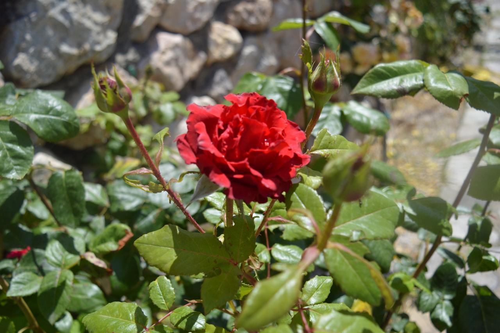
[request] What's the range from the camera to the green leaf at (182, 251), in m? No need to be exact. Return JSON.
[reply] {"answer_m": 0.35}
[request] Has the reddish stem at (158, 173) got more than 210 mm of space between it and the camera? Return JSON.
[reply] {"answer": true}
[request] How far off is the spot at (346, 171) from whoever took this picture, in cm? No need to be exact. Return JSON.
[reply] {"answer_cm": 27}
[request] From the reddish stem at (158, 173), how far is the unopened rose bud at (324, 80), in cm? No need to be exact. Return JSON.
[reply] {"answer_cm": 13}
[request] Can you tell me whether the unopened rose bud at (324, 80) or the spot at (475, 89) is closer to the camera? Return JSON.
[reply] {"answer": "unopened rose bud at (324, 80)"}
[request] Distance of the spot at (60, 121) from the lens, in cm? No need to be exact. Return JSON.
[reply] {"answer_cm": 49}
